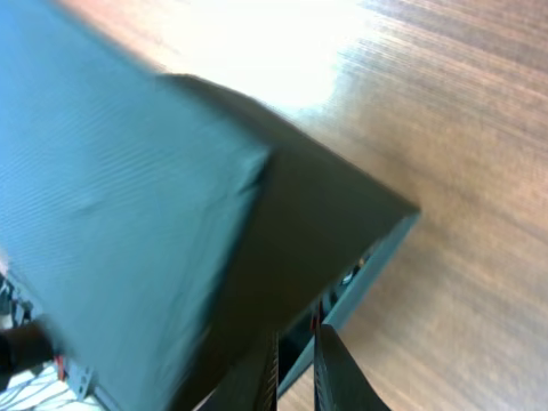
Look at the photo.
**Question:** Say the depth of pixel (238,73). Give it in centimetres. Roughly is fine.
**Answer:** about 37 cm

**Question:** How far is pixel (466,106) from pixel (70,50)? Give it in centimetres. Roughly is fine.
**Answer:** about 25 cm

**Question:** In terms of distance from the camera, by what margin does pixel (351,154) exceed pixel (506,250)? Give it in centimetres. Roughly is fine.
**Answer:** about 5 cm

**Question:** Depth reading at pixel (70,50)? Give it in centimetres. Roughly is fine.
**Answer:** about 15 cm

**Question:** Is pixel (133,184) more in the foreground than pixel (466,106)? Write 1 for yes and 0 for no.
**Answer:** 1

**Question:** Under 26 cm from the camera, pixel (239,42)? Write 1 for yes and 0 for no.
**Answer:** 0

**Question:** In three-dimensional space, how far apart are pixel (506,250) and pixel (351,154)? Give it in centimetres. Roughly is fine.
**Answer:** about 14 cm

